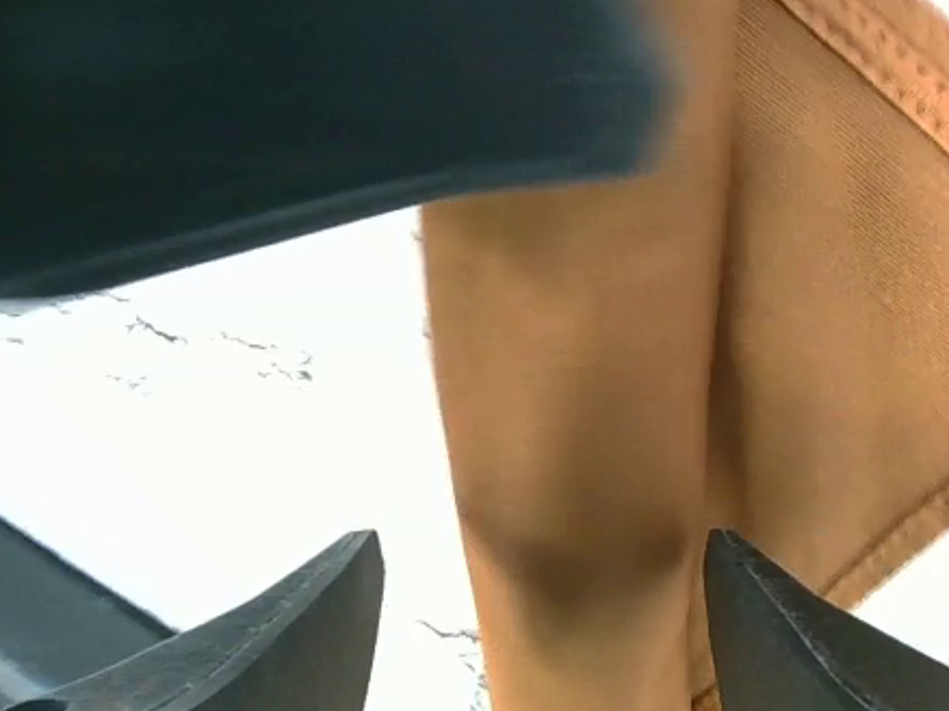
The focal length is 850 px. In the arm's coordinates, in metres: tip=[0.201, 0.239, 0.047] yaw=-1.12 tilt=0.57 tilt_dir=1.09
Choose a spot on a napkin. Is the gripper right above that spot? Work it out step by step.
Napkin: at (570, 417)
Going straight down, the gripper lands at: (556, 533)
Error right in the image ≈ 0.003 m
Error up in the image ≈ 0.023 m
Image right, in the arm's axes = (cos(yaw), sin(yaw)) = (cos(-1.12), sin(-1.12)) = (0.436, -0.900)
Image up, in the arm's axes = (-sin(yaw), cos(yaw)) = (0.900, 0.436)
Move = error right × image right + error up × image up = 0.003 × (0.436, -0.900) + 0.023 × (0.900, 0.436) = (0.022, 0.007) m
New position = tip + move = (0.201, 0.239) + (0.022, 0.007) = (0.223, 0.246) m
Distance to move = √(0.022² + 0.007²) = 0.023 m
Lined up (within 0.02 m)? 0.023 ≥ 0.02, so no
